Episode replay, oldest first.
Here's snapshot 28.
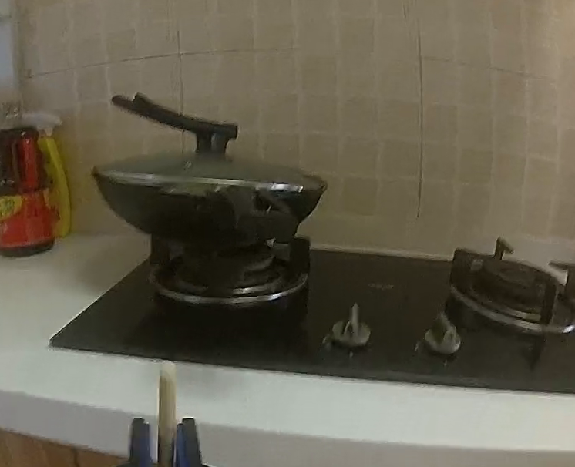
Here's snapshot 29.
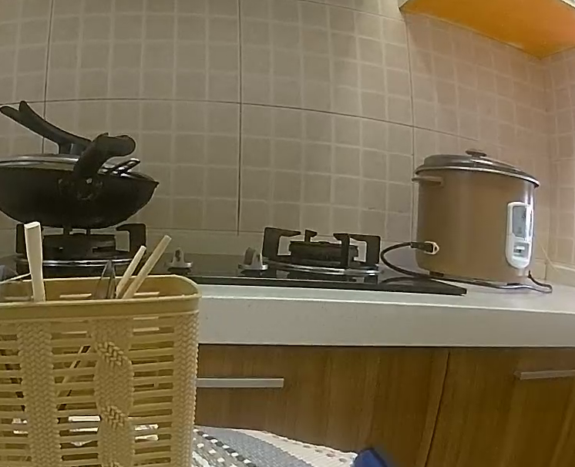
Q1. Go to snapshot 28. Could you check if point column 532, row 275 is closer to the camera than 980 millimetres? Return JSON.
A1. {"result": true}

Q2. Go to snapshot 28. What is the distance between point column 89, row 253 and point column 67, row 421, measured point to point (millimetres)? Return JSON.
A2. {"result_mm": 487}

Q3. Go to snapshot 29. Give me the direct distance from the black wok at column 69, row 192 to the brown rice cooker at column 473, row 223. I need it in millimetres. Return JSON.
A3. {"result_mm": 710}

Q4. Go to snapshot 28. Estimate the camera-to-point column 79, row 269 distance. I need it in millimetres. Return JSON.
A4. {"result_mm": 696}

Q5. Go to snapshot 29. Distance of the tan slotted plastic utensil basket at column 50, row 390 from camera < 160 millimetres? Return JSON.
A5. {"result": false}

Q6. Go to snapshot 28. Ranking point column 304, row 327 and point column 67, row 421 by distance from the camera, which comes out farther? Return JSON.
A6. {"result": "point column 304, row 327"}

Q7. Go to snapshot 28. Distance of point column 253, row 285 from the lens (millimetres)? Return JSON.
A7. {"result_mm": 606}

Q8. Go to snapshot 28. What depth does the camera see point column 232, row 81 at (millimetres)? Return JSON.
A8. {"result_mm": 861}

